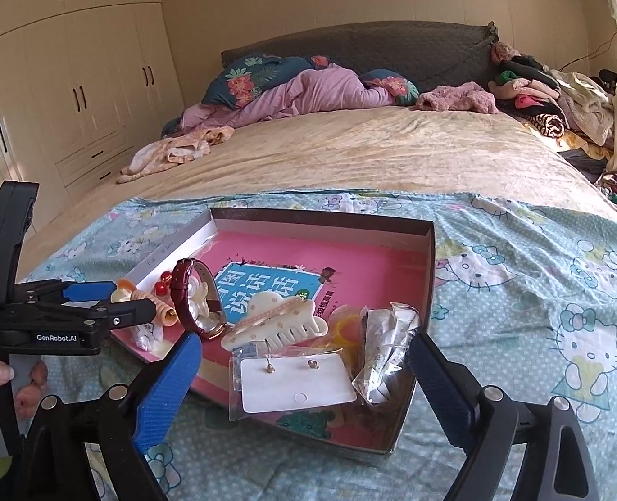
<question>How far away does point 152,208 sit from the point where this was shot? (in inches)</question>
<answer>about 21.4 inches</answer>
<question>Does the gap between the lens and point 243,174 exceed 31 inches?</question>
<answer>no</answer>
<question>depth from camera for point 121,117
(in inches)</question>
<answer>about 71.6 inches</answer>
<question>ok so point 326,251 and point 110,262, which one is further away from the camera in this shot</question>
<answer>point 110,262</answer>
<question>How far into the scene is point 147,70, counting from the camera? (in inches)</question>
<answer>about 75.2 inches</answer>
